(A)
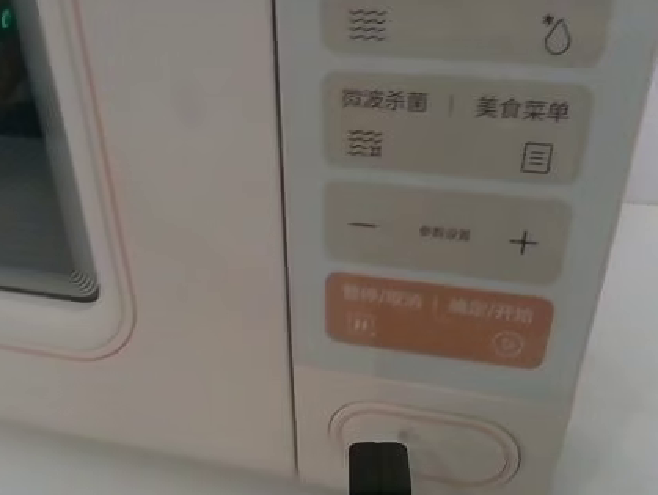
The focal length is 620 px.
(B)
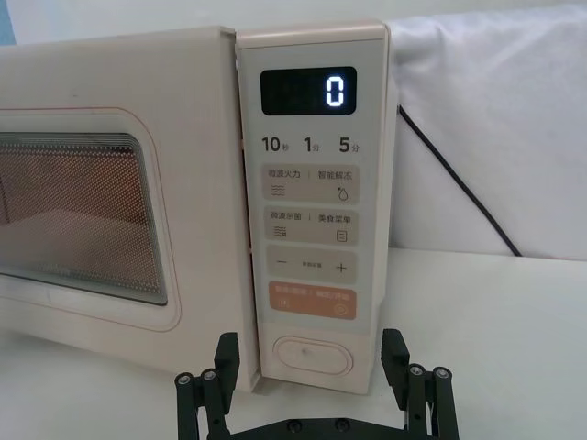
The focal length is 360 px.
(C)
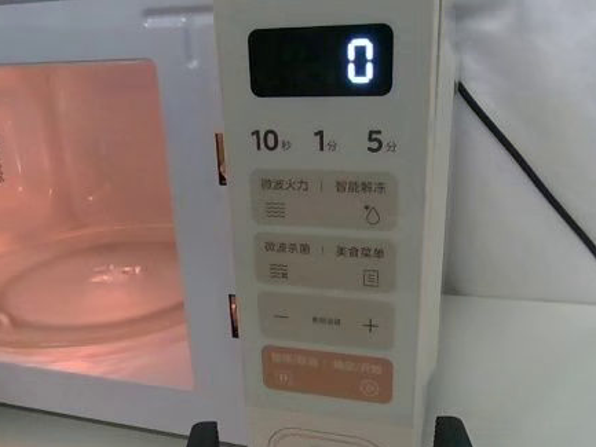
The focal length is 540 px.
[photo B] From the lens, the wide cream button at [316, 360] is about 25.5 cm away.
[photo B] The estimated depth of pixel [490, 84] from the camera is 41.5 cm.
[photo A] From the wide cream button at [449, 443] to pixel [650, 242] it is 26.6 cm.
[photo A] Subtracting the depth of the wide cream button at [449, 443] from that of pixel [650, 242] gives 19.8 cm.
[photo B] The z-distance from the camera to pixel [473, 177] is 46.2 cm.
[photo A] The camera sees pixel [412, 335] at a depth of 16.6 cm.
